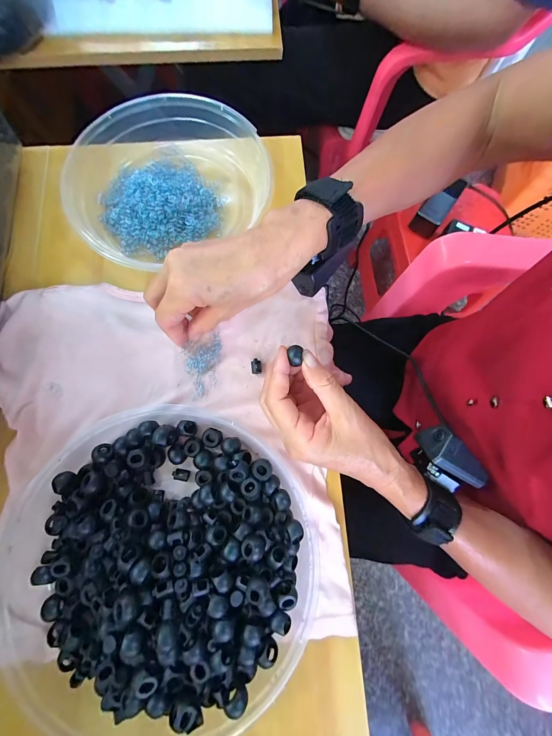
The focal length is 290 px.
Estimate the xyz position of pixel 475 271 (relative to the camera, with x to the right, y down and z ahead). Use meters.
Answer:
(0.256, -0.123, 0.367)

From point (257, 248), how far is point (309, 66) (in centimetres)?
48.9

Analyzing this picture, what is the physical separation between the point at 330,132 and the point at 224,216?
46.2cm

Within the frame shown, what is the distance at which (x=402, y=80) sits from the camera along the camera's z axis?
0.500 m

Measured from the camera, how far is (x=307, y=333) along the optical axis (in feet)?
0.940

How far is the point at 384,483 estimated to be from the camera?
0.756 ft

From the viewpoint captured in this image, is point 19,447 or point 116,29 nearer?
point 19,447

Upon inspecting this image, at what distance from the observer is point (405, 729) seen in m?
0.628

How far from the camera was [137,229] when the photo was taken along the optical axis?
0.299m

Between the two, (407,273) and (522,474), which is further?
(407,273)

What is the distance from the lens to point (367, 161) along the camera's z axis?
0.746 feet

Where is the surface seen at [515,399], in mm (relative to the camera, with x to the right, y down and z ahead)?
(199, 26, 237)

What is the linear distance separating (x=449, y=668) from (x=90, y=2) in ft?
4.808

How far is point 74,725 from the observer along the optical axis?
0.198 metres

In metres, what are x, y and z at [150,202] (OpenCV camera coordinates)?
(-0.129, -0.170, 0.294)

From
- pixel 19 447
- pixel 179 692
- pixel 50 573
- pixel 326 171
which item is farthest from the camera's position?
pixel 326 171

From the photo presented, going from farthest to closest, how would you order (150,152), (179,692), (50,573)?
(150,152) → (50,573) → (179,692)

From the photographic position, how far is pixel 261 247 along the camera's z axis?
0.210 meters

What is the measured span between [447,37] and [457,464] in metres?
0.599

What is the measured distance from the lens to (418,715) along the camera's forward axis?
0.640 meters

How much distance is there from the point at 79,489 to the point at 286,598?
18.8 cm

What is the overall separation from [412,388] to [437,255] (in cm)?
17.8
